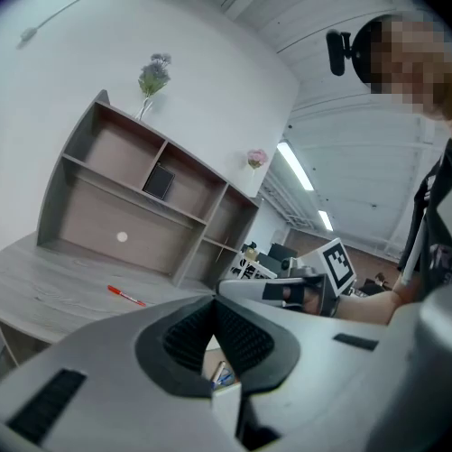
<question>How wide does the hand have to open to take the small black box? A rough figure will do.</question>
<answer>About 8 centimeters</answer>
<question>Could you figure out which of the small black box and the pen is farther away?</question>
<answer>The small black box</answer>
